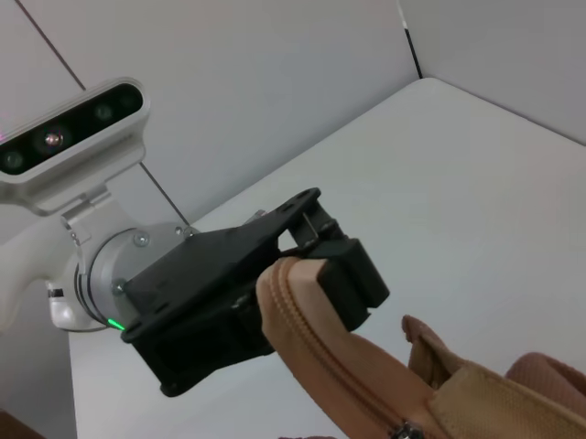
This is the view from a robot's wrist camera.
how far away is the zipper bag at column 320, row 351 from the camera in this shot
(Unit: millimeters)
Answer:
Roughly 141 mm
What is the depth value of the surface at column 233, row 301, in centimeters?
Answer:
Roughly 17.0 cm
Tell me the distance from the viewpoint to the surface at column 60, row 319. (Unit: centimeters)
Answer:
Roughly 39.0 cm
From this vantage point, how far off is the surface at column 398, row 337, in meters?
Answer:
Roughly 0.492 m
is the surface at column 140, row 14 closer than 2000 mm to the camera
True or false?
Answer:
True
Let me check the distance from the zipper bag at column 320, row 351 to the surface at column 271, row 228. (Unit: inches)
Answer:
Roughly 2.6 in
